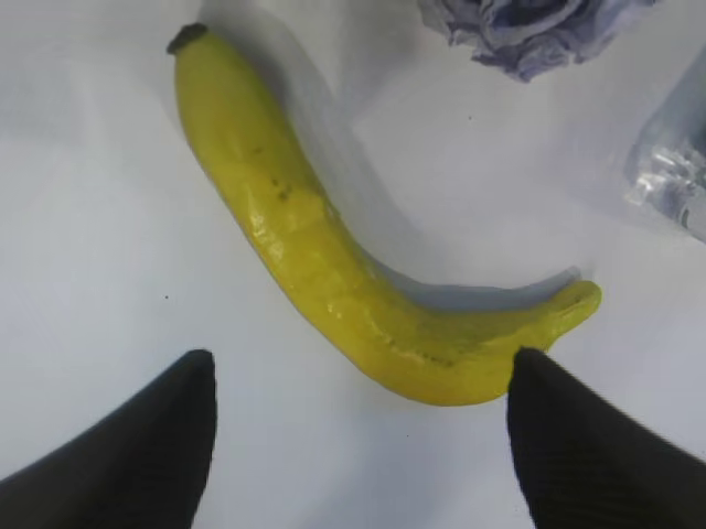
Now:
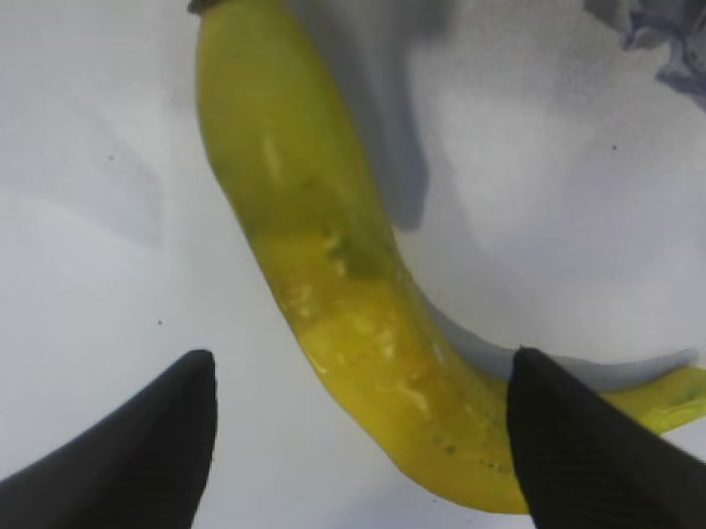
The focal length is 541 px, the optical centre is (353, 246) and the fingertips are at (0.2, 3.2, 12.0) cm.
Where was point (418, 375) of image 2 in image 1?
[357, 285]
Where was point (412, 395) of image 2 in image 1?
[355, 301]
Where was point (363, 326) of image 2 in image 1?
[311, 250]
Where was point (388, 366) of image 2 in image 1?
[334, 280]
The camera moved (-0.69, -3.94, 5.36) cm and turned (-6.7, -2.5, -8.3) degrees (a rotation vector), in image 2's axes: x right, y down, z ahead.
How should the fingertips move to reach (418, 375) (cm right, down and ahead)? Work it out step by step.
Match in image 1: (357, 285)
Lens distortion: small
Without the rotation = (357, 285) rotated by (6.7, 2.5, 8.3) degrees = (379, 224)
Parallax in y = 224 - 375 = -151 px
Pixels from centre = 224 - 246 = -22 px
Depth = (focal length * move down - pixels from centre * move ahead) / parallax = (541 * (-3.94) - (-22) * 5.36) / (-151) = (-2131.54 - (-117.92)) / (-151) = -2013.62 / (-151) = 13.3 cm
Right of the camera = (x - centre x) * depth / focal length = (418 - 353) * 13.3 / 541 = 1.6 cm
Down from the camera = (y - centre y) * depth / focal length = (375 - 246) * 13.3 / 541 = 3.2 cm
Offset = (right, down, depth) - fingertips = (1.6, 3.2, 13.3) - (0.2, 3.2, 12.0) = (1.4, 0.0, 1.3) cm
If I closed now, would that point be between the fingertips? maybe
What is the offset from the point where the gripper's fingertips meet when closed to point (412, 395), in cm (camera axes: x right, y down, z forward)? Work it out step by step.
Match in image 1: (355, 301)
Lens distortion: small
Without the rotation = (355, 301) rotated by (6.7, 2.5, 8.3) degrees = (375, 239)
Parallax in y = 239 - 395 = -156 px
Pixels from centre = 239 - 246 = -7 px
Depth = (focal length * move down - pixels from centre * move ahead) / parallax = (541 * (-3.94) - (-7) * 5.36) / (-156) = (-2131.54 - (-37.52)) / (-156) = -2094.02 / (-156) = 13.4 cm
Right of the camera = (x - centre x) * depth / focal length = (412 - 353) * 13.4 / 541 = 1.5 cm
Down from the camera = (y - centre y) * depth / focal length = (395 - 246) * 13.4 / 541 = 3.7 cm
Offset = (right, down, depth) - fingertips = (1.5, 3.7, 13.4) - (0.2, 3.2, 12.0) = (1.3, 0.5, 1.4) cm
If I closed now, would that point be between the fingertips? maybe
